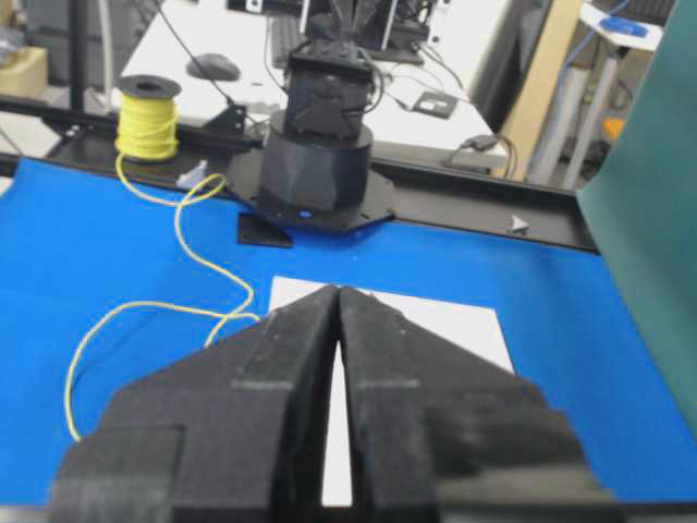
measured distance the spot at pixel (608, 78) to the yellow solder spool @ (148, 117) = 78.7 inches
greater camera distance (the spot at pixel (47, 20), the yellow solder spool @ (148, 117)) = the spot at pixel (47, 20)
estimated depth of the spot at pixel (608, 78) = 94.5 inches
which farther the spot at pixel (110, 308) or the spot at pixel (78, 422) = the spot at pixel (110, 308)
the spot at pixel (25, 327) distance from viewpoint = 22.0 inches
the spot at pixel (486, 252) depth from viewpoint = 31.6 inches
